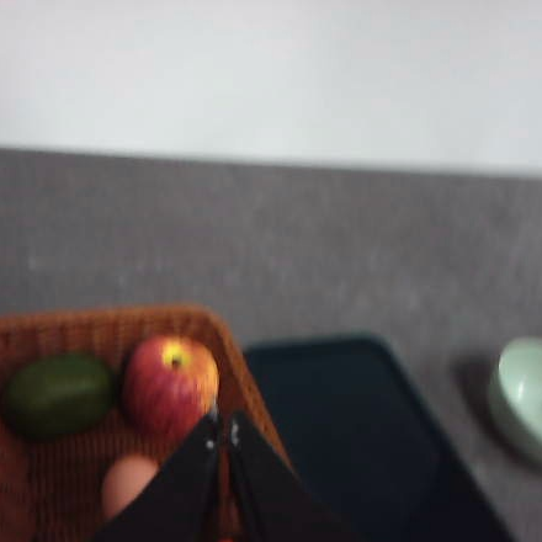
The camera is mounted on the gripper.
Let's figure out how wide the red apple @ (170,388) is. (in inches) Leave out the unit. 2.6
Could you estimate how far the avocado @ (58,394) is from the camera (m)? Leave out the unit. 0.377
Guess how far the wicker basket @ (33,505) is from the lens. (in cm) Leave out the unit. 37.2
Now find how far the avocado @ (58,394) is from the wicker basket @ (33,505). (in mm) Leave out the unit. 74
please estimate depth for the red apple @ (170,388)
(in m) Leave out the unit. 0.384
